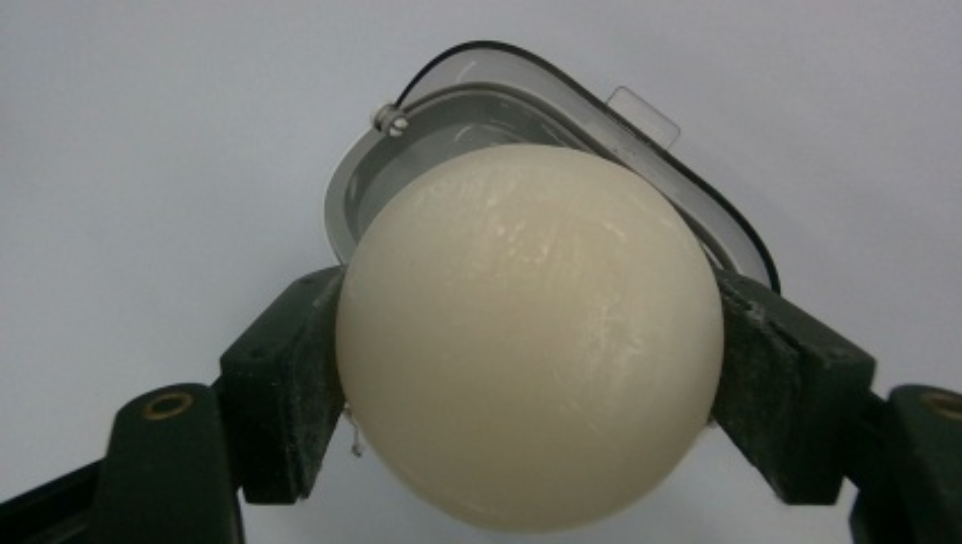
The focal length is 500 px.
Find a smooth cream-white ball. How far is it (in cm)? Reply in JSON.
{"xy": [529, 311], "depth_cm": 7.5}
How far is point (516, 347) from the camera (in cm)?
7.5
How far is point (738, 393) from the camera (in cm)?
8.1
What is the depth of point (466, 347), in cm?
7.6
